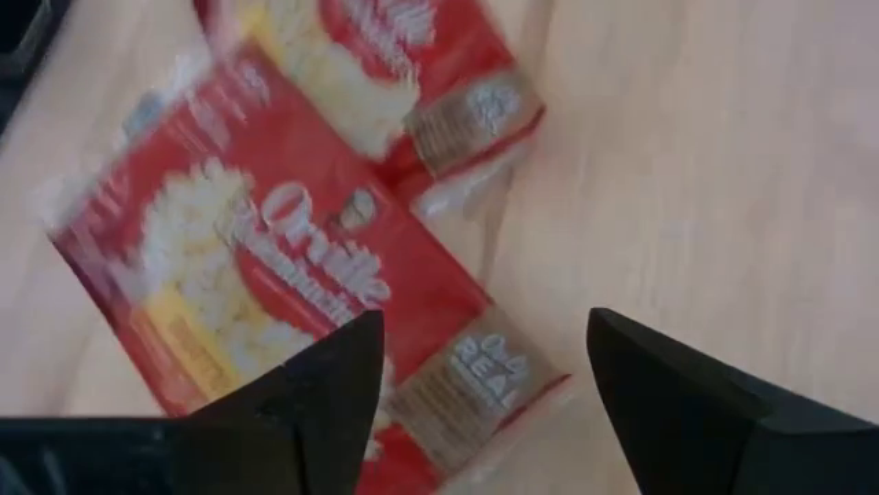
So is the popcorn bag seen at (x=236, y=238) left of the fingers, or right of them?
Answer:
Left
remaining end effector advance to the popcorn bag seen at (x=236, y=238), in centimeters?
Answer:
About 4.1 centimeters
